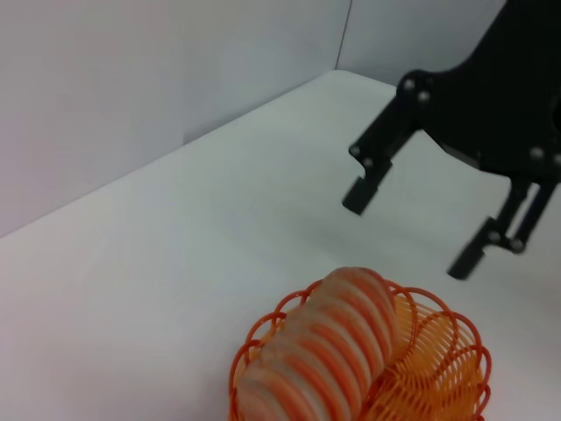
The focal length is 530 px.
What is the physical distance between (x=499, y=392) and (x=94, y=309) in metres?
0.298

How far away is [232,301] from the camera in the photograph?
421 millimetres

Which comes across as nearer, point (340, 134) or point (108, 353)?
point (108, 353)

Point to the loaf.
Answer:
(333, 343)

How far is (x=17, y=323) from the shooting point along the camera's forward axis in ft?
1.254

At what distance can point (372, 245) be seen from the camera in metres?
0.500

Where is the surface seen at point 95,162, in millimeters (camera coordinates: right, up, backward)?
(-167, 47, -500)

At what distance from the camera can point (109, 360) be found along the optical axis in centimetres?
36.5

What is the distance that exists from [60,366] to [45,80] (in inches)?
8.42

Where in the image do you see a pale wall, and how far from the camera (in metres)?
(132, 79), 0.494 metres

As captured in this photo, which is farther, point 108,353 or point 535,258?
point 535,258

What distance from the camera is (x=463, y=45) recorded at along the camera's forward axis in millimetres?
827

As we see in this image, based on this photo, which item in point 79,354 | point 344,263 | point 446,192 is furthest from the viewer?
point 446,192

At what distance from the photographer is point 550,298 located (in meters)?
0.470

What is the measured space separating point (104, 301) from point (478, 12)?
0.684 meters

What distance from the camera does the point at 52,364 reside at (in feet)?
1.174

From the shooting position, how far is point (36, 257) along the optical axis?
0.436 m

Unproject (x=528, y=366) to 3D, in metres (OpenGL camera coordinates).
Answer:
(0.190, -0.115, -0.404)

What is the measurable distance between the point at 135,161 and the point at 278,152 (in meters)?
0.167
